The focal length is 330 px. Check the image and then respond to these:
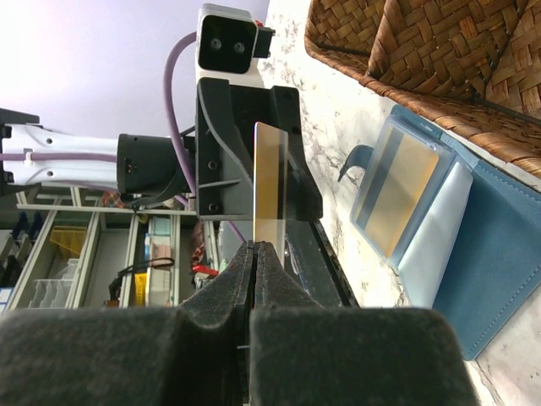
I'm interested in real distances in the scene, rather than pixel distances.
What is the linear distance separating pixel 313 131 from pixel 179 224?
2.639 meters

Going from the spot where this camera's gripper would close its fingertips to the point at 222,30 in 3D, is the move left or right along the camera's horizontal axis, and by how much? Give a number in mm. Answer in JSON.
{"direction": "left", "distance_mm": 31}

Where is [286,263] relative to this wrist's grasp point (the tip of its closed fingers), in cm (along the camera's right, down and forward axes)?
(2.5, 6.5, 33.4)

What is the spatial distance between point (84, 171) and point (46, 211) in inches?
109.44

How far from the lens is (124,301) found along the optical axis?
2.218 metres

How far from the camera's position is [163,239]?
2696 mm

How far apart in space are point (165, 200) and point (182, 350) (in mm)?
285

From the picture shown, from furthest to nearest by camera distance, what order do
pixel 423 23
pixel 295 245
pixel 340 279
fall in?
pixel 295 245 > pixel 340 279 > pixel 423 23

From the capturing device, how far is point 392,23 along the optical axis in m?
0.156

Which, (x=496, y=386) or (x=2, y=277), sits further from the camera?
(x=2, y=277)

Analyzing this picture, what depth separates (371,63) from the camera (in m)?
0.163

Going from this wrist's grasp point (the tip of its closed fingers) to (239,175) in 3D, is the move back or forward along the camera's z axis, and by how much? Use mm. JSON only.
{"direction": "forward", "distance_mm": 52}

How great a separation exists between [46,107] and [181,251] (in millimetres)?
2174

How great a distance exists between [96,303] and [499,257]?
8.659 feet

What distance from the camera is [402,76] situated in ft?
0.559

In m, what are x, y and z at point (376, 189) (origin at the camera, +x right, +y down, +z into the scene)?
(0.080, -0.012, 0.257)

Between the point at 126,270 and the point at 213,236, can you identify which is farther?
the point at 213,236

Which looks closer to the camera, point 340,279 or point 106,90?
point 340,279

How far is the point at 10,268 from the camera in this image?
234.2 cm

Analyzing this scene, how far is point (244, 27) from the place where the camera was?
241mm

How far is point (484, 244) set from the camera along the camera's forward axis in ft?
0.593

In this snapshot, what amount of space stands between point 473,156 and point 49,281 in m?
2.762

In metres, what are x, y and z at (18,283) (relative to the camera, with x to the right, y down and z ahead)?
(-1.682, 0.516, 2.157)

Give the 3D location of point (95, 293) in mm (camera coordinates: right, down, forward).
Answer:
(-1286, 635, 2383)

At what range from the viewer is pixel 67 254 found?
2563 millimetres

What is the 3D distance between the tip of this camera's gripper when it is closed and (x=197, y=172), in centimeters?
10.2

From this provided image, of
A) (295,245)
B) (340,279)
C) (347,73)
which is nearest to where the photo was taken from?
(347,73)
